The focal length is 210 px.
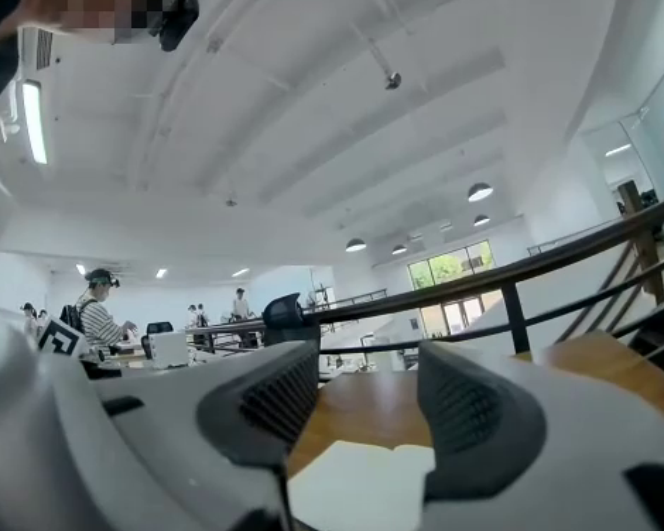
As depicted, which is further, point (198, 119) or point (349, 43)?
point (198, 119)

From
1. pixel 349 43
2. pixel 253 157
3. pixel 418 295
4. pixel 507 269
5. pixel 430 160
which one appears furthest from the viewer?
pixel 430 160

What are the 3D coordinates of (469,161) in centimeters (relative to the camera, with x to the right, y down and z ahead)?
(311.2, -234.6, 386.6)

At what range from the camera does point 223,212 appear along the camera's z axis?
4.450 metres

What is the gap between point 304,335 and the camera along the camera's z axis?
41.03 inches

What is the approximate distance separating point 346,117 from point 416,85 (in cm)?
117.1

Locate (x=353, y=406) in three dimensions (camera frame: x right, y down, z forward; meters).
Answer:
(0.055, 0.433, 0.604)

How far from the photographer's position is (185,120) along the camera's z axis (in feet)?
7.386

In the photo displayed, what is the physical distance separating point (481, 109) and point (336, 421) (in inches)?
180.26

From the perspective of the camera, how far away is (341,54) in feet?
5.774

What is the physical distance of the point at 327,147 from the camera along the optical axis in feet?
11.457

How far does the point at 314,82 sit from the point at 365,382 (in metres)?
2.965

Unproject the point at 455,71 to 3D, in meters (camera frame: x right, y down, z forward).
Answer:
(1.677, -2.755, 1.963)

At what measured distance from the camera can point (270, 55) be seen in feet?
5.554

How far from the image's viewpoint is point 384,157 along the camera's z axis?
3875mm

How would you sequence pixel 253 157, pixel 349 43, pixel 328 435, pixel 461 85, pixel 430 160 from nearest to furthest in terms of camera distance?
pixel 328 435
pixel 349 43
pixel 461 85
pixel 253 157
pixel 430 160

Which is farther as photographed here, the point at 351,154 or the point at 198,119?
the point at 351,154

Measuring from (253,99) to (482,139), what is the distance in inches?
166.78

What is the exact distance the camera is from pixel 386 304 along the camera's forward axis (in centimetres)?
95.0

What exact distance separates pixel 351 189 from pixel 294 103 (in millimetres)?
2682

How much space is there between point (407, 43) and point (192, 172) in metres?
3.889

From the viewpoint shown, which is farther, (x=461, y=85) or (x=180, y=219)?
(x=180, y=219)

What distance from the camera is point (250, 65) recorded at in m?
1.763
